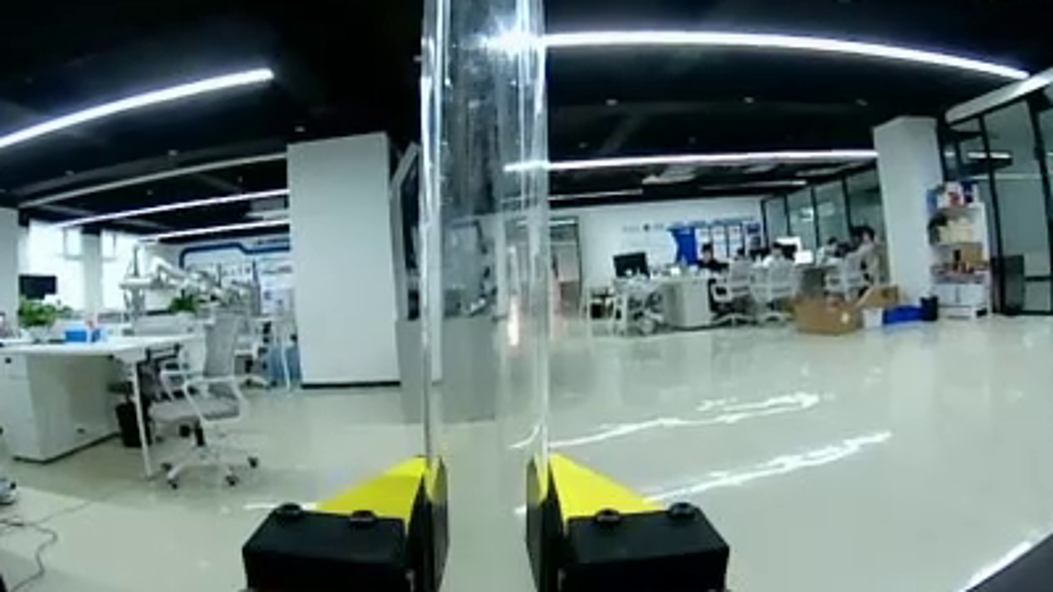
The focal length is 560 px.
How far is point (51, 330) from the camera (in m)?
2.938
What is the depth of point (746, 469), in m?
2.284
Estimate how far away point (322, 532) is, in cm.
7.7
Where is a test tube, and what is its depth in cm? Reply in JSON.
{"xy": [480, 56], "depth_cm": 9.4}
